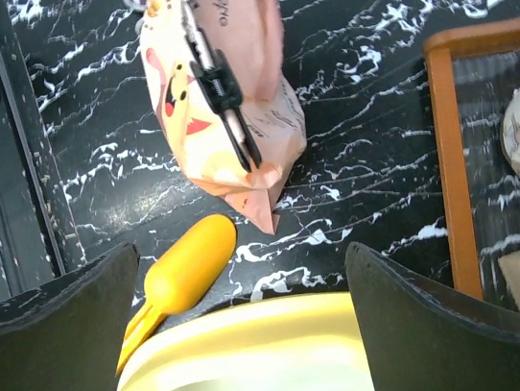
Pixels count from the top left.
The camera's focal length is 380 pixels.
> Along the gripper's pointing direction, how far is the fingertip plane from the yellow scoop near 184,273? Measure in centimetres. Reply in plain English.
Moving straight along its axis, the tool tip reaches the level of the yellow scoop near 184,273 after 10.8 centimetres.
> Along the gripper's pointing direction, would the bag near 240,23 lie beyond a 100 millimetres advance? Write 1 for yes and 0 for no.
1
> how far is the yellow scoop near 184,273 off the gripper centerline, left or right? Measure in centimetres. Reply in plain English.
The side-to-side move that centers the gripper on the yellow scoop near 184,273 is 6.0 centimetres left.
